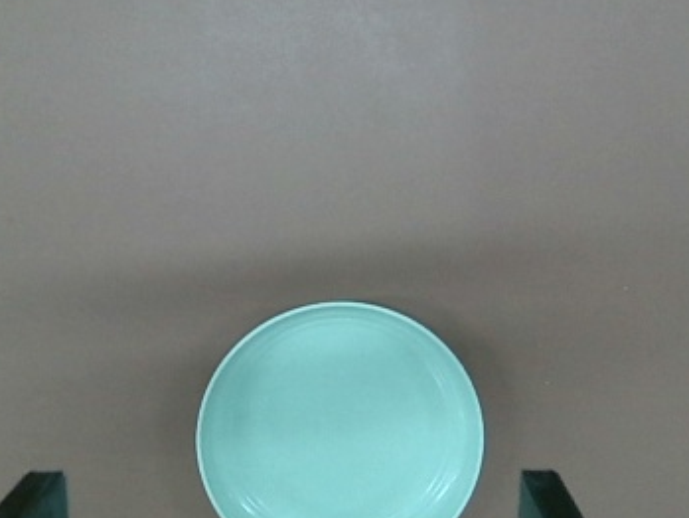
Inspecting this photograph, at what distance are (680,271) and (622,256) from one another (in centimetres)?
4.4

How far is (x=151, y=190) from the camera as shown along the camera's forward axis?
0.526 metres

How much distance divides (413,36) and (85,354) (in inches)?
12.54

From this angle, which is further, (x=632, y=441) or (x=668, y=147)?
(x=632, y=441)

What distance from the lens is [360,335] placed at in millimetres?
541

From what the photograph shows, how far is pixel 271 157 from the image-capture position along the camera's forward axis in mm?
524

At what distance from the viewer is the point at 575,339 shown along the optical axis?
0.554m

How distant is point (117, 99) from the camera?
51.4 cm

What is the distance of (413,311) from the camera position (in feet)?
1.794

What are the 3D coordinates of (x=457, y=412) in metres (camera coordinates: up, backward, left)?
(-0.106, -0.545, -0.079)

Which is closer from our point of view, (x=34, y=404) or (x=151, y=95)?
(x=151, y=95)

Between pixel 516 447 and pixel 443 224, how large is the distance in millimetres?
173

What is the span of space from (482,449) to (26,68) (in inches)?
15.96

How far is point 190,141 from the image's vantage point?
520 millimetres

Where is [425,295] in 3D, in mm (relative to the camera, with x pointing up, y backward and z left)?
(-25, -545, -57)

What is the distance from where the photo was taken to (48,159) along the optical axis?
1.704ft

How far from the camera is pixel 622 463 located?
1.876 feet

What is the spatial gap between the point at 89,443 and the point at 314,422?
0.531 feet

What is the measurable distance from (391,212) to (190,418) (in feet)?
0.672

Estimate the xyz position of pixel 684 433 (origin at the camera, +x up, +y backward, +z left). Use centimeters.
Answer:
(-12.7, -56.9, -24.9)
